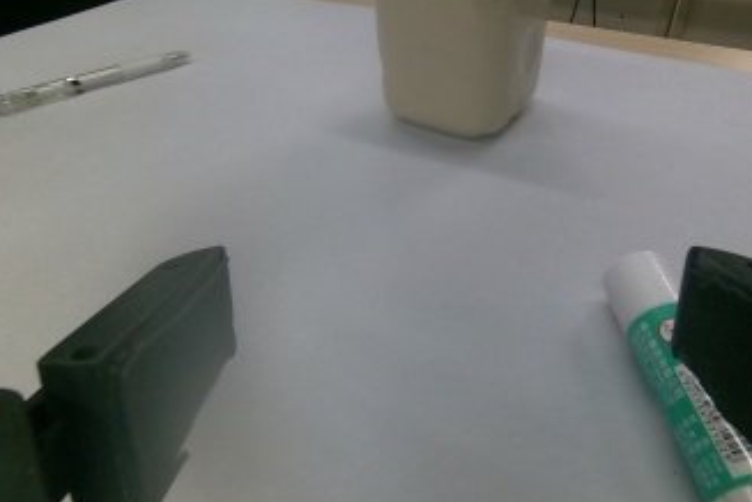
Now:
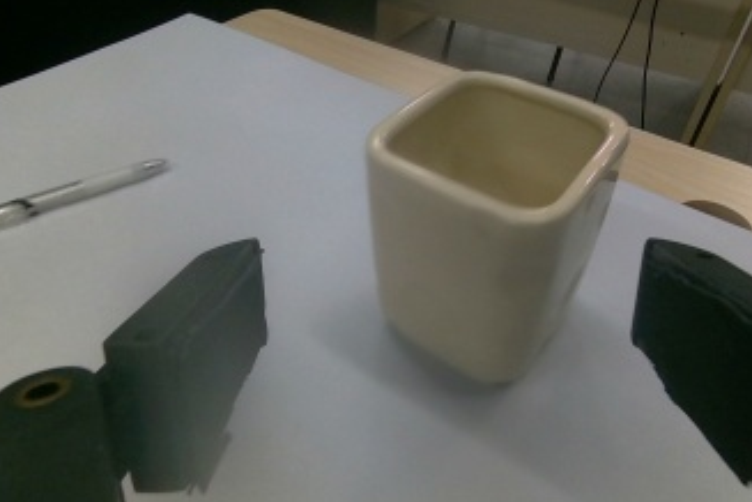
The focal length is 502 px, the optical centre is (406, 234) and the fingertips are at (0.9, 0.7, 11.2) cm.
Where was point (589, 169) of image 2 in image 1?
out of view
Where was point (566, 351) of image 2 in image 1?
[536, 127]
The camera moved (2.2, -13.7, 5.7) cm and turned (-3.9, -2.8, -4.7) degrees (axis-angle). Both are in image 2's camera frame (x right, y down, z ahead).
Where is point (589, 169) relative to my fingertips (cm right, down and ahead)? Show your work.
Same point in image 1: out of view, so can't triangulate
Depth by eye ~ 17.4 cm
Right of the camera = (x - centre x) * depth / focal length = (589 - 406) * 17.4 / 502 = 6.3 cm
Down from the camera = (y - centre y) * depth / focal length = (169 - 234) * 17.4 / 502 = -2.3 cm
Offset = (right, down, depth) - fingertips = (6.3, -2.3, 17.4) - (0.9, 0.7, 11.2) = (5.4, -3.0, 6.2) cm
Between the fingers? no
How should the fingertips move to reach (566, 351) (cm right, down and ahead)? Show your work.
Same point in image 1: (536, 127)
Lens distortion: small
Corrected for the turn = (536, 127) rotated by (3.9, 2.8, 4.7) degrees = (575, 101)
Shift in y = 101 - 351 = -250 px
Pixels from centre = 101 - 234 = -133 px
Depth = (focal length * move down - pixels from centre * move ahead) / shift = (502 * (-13.7) - (-133) * 5.7) / (-250) = (-6877.4 - (-758.1)) / (-250) = -6119.3 / (-250) = 24.5 cm
Right of the camera = (x - centre x) * depth / focal length = (566 - 406) * 24.5 / 502 = 7.8 cm
Down from the camera = (y - centre y) * depth / focal length = (351 - 234) * 24.5 / 502 = 5.7 cm
Offset = (right, down, depth) - fingertips = (7.8, 5.7, 24.5) - (0.9, 0.7, 11.2) = (6.9, 5.0, 13.3) cm
Between the fingers? no
